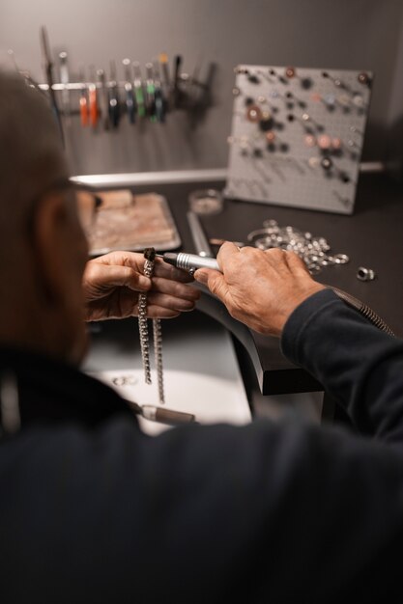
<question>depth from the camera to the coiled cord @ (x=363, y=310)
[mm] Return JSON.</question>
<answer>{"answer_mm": 705}</answer>
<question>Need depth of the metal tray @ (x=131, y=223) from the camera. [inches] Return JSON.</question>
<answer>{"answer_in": 36.4}</answer>
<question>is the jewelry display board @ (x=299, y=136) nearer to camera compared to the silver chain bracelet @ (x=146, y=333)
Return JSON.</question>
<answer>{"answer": false}</answer>
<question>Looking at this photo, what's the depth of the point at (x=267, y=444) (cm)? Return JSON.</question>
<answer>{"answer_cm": 49.2}</answer>
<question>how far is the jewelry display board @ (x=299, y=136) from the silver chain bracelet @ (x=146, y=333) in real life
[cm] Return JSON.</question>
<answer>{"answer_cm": 33.3}</answer>
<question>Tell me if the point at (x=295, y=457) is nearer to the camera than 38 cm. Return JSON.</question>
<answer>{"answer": false}</answer>
